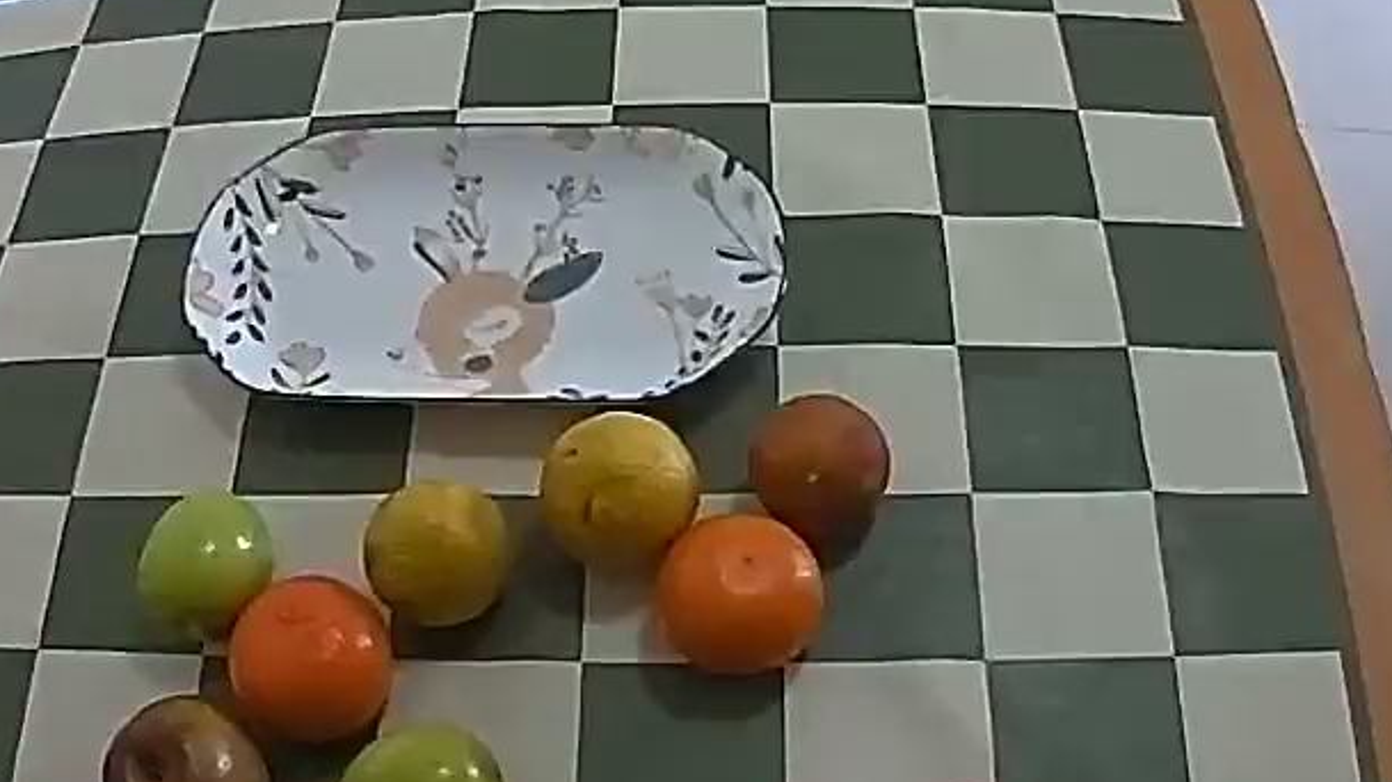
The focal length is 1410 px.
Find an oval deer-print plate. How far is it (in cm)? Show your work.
Location: (373, 264)
Opposite edges: (190, 262), (782, 262)
Span in the image = 782 - 190 = 592 px
True span ~ 27.3 cm
Distance from the camera = focal length * true span / span in the image = 1410 * 27.3 / 592 = 65.0 cm
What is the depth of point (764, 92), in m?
0.689
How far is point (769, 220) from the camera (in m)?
0.618
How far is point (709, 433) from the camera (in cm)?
59.5
